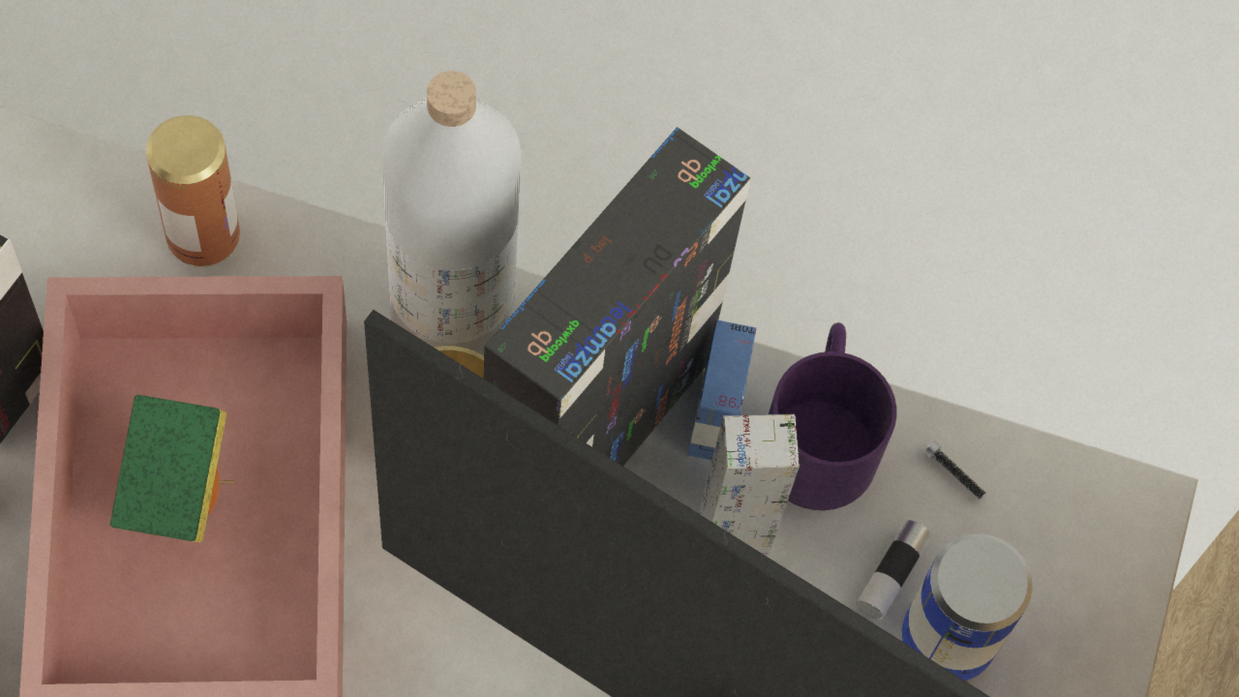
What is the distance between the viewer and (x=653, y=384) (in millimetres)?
1662

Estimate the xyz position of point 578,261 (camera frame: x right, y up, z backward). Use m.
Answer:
(-0.025, 0.052, -1.496)

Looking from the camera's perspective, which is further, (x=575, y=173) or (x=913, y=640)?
(x=575, y=173)

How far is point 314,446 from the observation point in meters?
1.737

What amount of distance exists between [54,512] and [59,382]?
8.9 cm

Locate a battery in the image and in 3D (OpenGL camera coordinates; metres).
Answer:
[893,569], at (0.188, -0.151, -1.706)

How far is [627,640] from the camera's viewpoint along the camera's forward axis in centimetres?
142.5

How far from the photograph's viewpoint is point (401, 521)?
1.495m

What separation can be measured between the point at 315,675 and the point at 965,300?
3.509ft

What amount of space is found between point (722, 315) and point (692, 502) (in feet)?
2.608

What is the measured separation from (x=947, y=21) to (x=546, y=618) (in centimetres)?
136.0

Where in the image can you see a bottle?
(451, 215)

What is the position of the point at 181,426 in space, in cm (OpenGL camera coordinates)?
(-28.7, -5.1, -163.4)

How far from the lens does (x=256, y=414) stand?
5.721 ft

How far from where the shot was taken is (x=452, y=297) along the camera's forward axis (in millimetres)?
1667

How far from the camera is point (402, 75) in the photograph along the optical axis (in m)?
2.612

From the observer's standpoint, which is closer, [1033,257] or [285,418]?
[285,418]

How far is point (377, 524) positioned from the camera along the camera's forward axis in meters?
1.719
